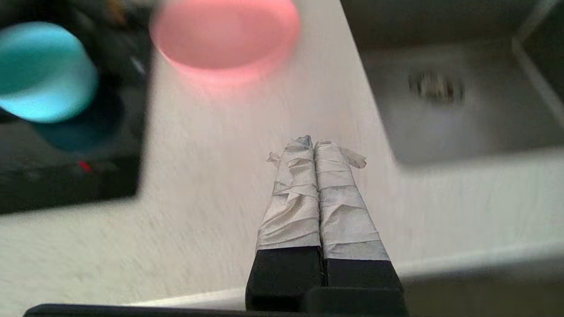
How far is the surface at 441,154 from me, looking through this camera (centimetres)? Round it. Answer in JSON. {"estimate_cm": 58}
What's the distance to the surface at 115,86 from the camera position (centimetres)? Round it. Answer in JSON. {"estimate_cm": 38}
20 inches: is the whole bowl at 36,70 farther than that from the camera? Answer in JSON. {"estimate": false}
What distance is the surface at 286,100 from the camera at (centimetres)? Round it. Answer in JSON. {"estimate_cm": 37}
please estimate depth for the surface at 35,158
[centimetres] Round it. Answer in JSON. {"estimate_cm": 32}
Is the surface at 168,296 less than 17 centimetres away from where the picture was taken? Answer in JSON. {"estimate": false}
